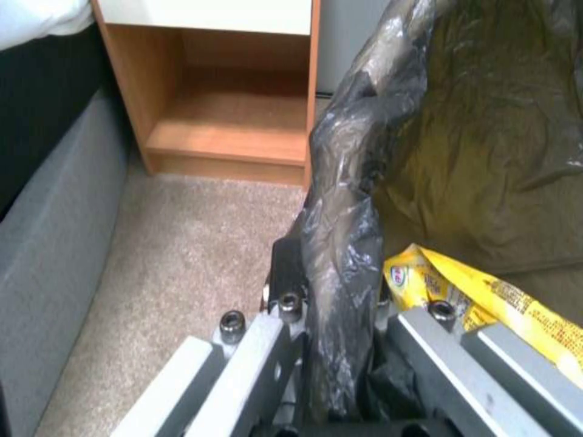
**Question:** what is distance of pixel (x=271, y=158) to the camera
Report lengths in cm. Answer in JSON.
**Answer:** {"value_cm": 69.5}

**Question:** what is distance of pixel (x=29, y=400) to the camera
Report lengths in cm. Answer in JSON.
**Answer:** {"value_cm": 45.6}

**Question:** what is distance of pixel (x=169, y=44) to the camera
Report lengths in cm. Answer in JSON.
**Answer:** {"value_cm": 76.5}

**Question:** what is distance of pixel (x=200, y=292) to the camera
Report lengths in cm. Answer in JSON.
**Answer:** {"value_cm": 60.0}

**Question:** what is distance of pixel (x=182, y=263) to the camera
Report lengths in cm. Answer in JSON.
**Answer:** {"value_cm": 63.3}

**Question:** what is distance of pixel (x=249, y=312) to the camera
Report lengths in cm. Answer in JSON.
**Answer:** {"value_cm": 58.0}

